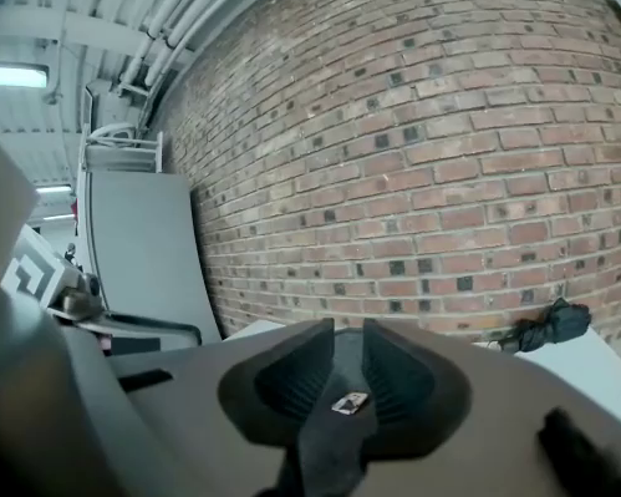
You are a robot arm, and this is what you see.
Q1. Along the viewing direction, how far away is the spot at pixel (203, 165) in metres? Answer in JSON.
A1. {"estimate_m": 0.961}

Q2. How far is the spot at pixel (335, 290) from me, looking through this camera in metres? Answer in JSON.
A2. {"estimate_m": 0.620}

Q3. The spot at pixel (458, 140) further away than the spot at pixel (341, 102)? Answer in JSON.
A3. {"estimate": false}

Q4. Which is at less depth: the spot at pixel (250, 260) or the spot at pixel (365, 308)? Answer in JSON.
A4. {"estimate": "spot at pixel (365, 308)"}

Q5. Distance from the spot at pixel (366, 207) to the spot at pixel (458, 140) in metres? Answer in JSON.
A5. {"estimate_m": 0.307}

